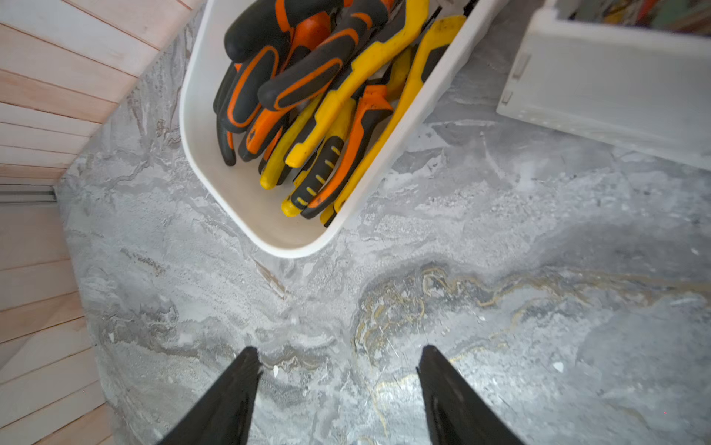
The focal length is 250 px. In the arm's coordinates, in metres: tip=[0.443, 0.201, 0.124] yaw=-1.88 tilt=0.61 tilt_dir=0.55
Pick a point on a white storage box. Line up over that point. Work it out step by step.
White storage box: at (290, 237)
Going straight down, the gripper lands at: (412, 280)
Offset right in the picture ~ -0.074 m
Offset up in the picture ~ 0.033 m
Picture right, in the arm's axes = (cos(yaw), sin(yaw)) = (cos(-1.88), sin(-1.88)) = (-0.304, -0.953)
Picture up, in the arm's axes = (-sin(yaw), cos(yaw)) = (0.953, -0.304)
Move = offset right * picture right + offset up * picture up = -0.074 * (-0.304, -0.953) + 0.033 * (0.953, -0.304) = (0.054, 0.060) m
New position = tip + move = (0.443, 0.201) + (0.054, 0.060) = (0.497, 0.261) m
Length of the move = sqrt(0.054**2 + 0.060**2) = 0.081 m
Lined up before moving (within 0.02 m)? 0.081 >= 0.02, so no
